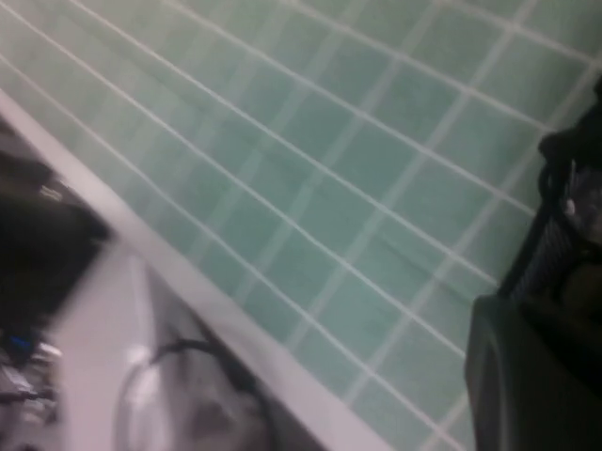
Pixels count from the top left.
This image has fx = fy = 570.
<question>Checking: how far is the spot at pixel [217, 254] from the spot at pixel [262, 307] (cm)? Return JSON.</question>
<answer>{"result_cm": 5.4}</answer>
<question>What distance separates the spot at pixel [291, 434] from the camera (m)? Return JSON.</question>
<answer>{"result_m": 0.346}</answer>
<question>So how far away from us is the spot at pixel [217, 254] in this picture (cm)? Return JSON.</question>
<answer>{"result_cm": 39.9}</answer>
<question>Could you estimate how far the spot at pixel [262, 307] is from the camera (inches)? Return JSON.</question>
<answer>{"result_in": 14.8}</answer>
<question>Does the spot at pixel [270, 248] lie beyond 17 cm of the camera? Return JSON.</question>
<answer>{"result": true}</answer>
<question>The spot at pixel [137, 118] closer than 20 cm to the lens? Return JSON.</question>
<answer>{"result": false}</answer>
